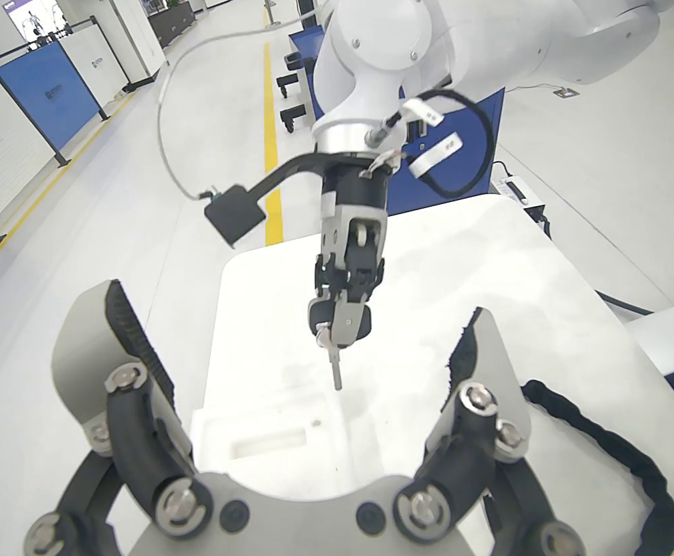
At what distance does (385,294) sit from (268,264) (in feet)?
0.83

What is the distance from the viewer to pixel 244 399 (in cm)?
45.8

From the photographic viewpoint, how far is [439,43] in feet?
0.82

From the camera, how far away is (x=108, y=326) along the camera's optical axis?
0.248ft

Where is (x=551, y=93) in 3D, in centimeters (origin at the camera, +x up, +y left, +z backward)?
(122.9, -142.9, -222.6)

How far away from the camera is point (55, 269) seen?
6.323 ft

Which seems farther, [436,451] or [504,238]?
[504,238]

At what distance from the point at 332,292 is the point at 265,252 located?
17.47 inches

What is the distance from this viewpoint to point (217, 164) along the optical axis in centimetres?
246.9

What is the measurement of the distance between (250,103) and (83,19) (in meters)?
3.52

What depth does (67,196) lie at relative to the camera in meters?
2.72

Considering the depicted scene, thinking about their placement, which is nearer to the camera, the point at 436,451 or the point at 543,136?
the point at 436,451

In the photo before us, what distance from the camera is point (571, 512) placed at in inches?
12.32

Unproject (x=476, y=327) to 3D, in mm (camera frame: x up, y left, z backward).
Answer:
(-17, -46, -110)

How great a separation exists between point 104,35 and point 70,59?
102.0 cm

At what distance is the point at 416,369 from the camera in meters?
0.45

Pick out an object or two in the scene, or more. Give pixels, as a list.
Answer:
- key (335, 369)

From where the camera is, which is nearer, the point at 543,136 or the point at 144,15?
the point at 543,136
